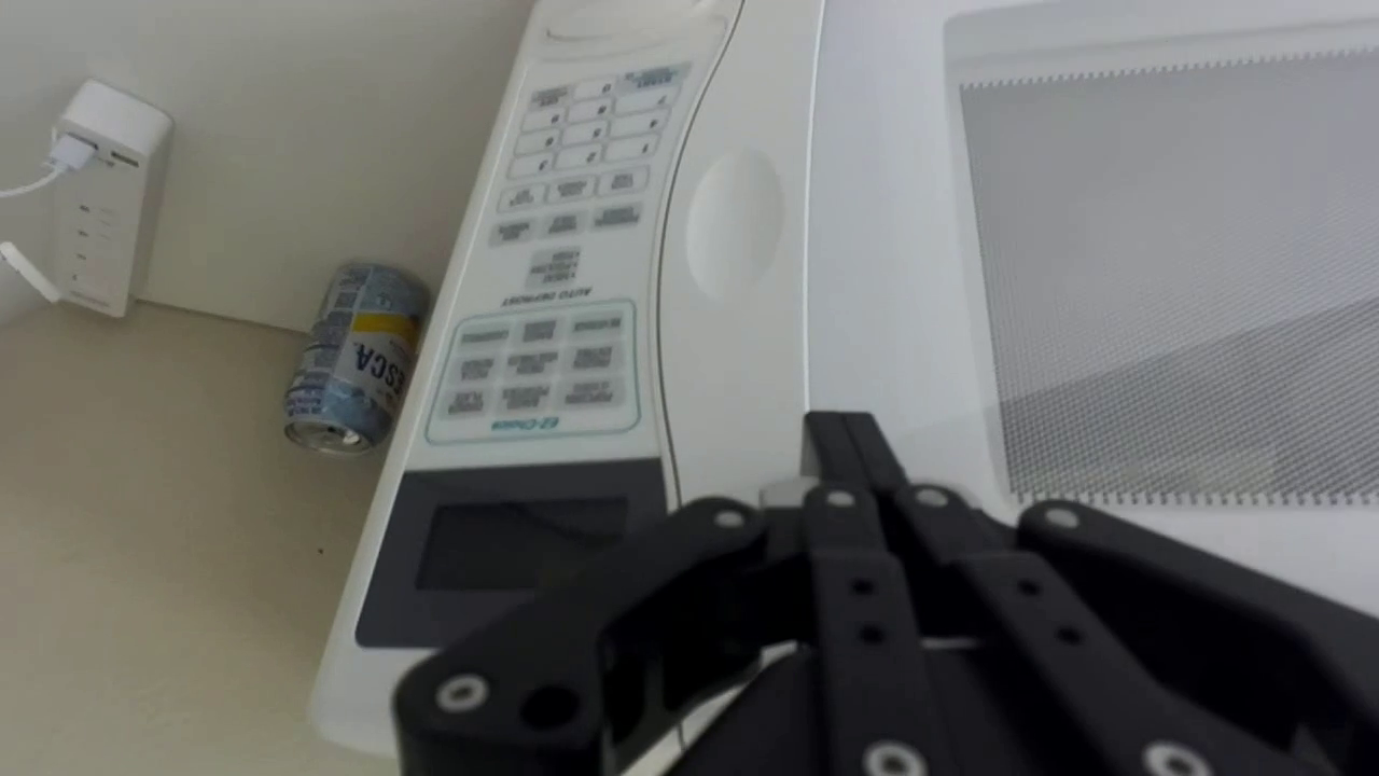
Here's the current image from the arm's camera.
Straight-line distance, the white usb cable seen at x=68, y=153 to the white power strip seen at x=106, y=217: 0.066m.
